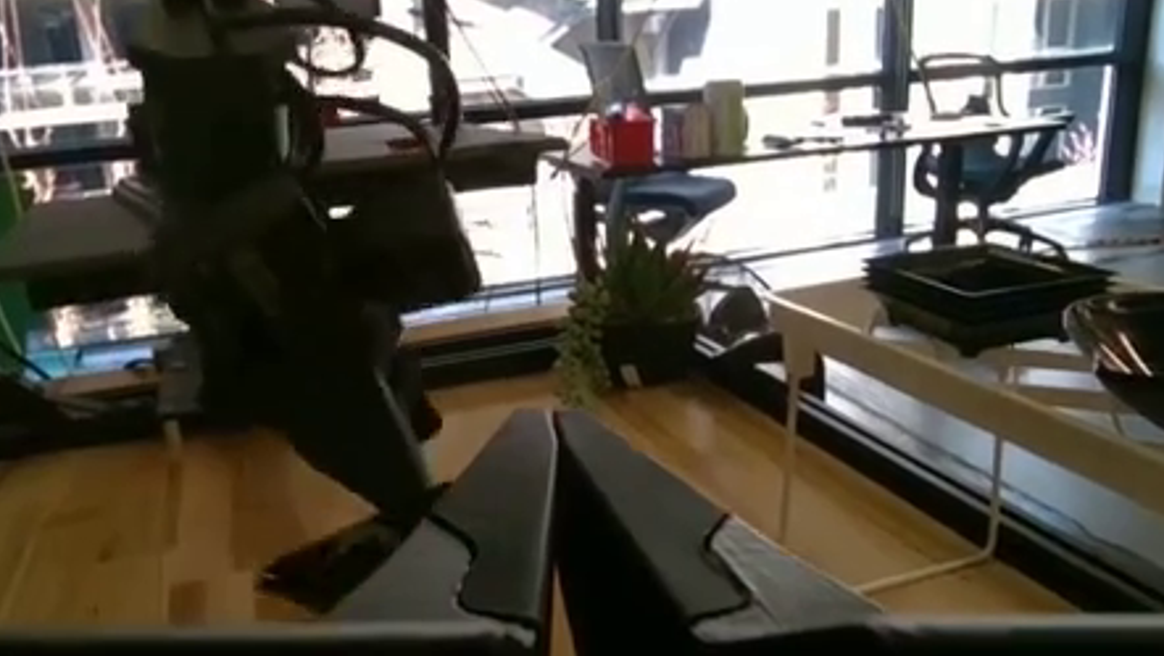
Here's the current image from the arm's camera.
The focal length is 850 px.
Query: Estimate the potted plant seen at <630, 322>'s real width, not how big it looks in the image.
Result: I'd put it at 0.100m.
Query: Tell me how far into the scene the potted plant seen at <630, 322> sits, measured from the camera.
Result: Looks like 0.665m.
